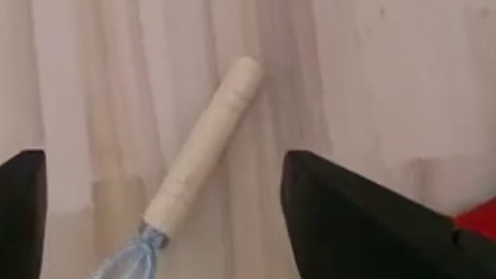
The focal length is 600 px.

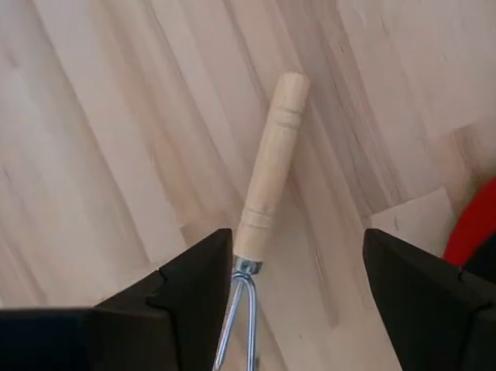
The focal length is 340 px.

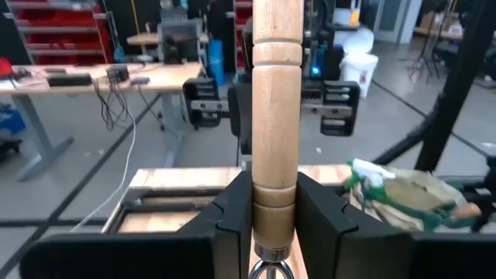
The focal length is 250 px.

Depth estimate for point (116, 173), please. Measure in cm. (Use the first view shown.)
The depth is 29.6 centimetres.
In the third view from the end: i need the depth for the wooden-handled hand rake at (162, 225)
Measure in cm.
Maybe 27.3 centimetres.
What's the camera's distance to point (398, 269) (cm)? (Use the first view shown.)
Maybe 7.7 centimetres.
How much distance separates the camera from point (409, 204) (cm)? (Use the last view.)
52.2 centimetres, roughly.
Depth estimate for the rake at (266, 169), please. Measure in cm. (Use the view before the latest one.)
Approximately 15.9 centimetres.
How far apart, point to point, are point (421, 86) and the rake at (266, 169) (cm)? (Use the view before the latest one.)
It comes to 8.8 centimetres.
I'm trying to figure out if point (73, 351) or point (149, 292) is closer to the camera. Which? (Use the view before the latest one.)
Going with point (73, 351).
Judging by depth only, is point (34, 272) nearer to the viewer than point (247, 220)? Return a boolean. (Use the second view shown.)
false
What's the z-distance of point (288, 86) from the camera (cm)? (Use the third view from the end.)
The camera is 30.1 centimetres from point (288, 86).
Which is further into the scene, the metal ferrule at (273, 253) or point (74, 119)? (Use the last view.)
point (74, 119)
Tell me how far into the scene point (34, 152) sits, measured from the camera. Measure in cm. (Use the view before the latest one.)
That's 18.8 centimetres.
